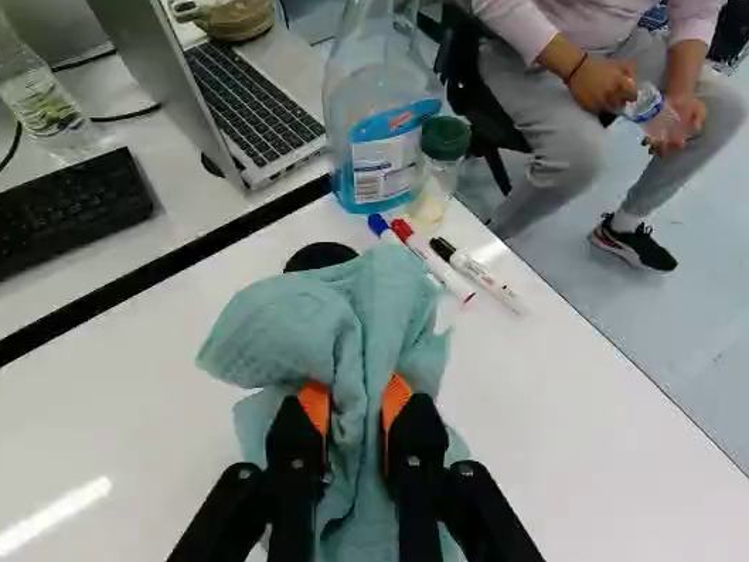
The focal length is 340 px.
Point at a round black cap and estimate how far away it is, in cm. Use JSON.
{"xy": [317, 255], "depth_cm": 37.3}
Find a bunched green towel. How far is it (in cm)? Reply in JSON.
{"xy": [357, 322], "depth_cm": 13.3}
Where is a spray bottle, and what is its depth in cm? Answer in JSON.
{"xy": [381, 136], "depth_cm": 30.6}
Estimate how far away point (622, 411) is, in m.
0.304
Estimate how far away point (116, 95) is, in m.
0.482
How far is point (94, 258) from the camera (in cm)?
37.1
